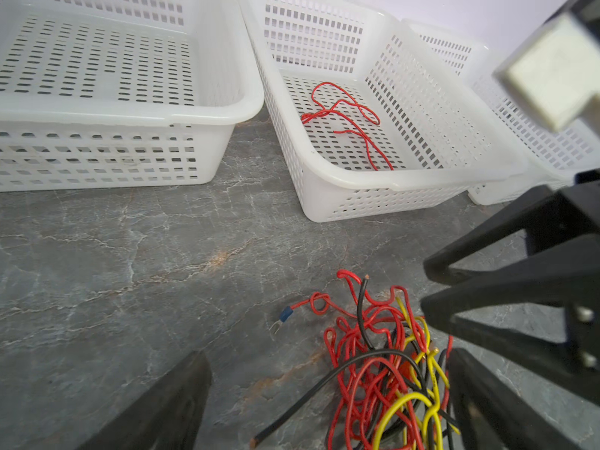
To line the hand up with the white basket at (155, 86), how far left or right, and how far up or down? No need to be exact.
left: 196 mm and up: 87 mm
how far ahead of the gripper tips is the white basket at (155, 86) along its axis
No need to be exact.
276 mm
